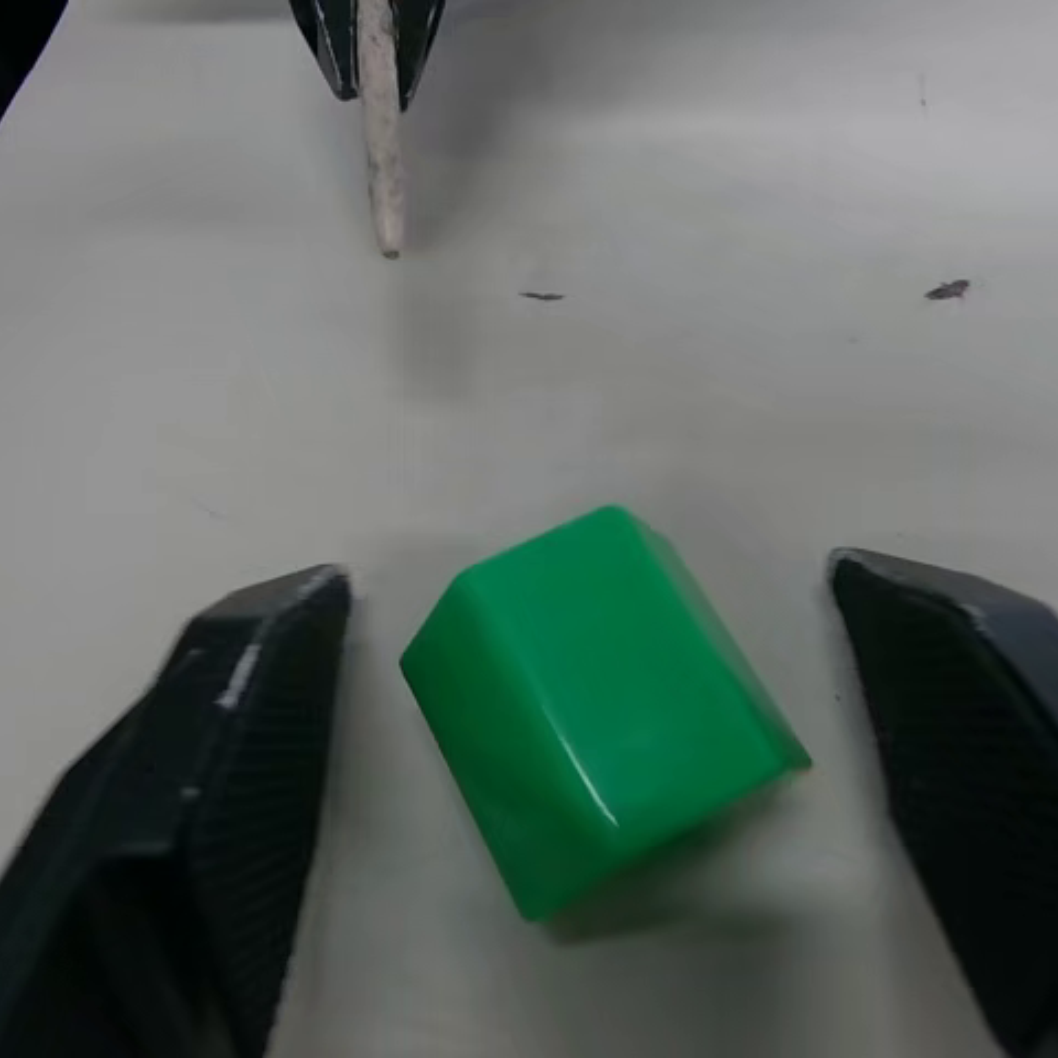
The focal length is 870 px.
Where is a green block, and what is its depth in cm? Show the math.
Location: (594, 706)
Opposite edges: (502, 554), (668, 840)
Size in pixels = sqrt((668 - 502)^2 + (840 - 554)^2) = 331 px
Actual size ≈ 3.1 cm
Distance from the camera = focal length * actual size / size in pixels = 870 * 3.1 / 331 = 8.1 cm
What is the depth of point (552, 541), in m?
0.088
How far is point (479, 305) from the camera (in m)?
0.127
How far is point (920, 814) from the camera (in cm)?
8.2
